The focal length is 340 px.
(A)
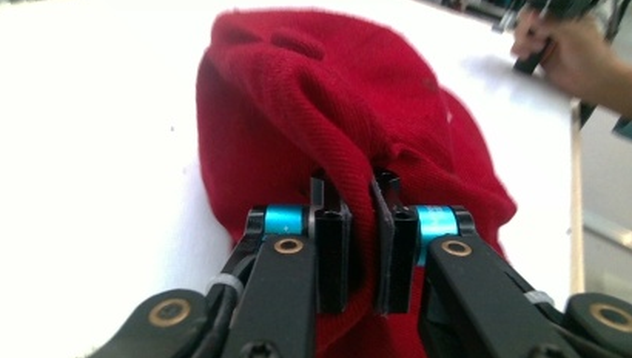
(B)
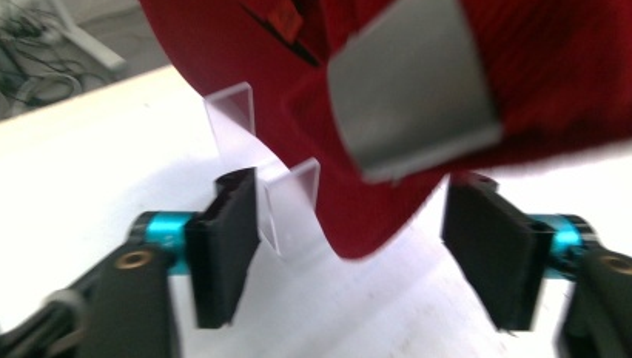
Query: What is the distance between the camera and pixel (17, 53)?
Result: Estimated at 1.384 m.
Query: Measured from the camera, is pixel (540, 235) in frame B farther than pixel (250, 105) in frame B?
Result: No
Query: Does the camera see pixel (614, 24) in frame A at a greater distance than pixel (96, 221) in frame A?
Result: Yes
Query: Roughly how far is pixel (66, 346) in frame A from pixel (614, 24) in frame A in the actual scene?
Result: Straight line: 0.527 m.
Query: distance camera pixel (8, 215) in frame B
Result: 0.202 m from the camera.
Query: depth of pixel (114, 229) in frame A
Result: 0.170 m or so.
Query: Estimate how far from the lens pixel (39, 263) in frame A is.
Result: It's 0.152 m away.
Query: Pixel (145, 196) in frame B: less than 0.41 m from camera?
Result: Yes
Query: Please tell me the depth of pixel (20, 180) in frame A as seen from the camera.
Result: Maybe 0.182 m.
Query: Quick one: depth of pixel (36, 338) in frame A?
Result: The depth is 0.131 m.
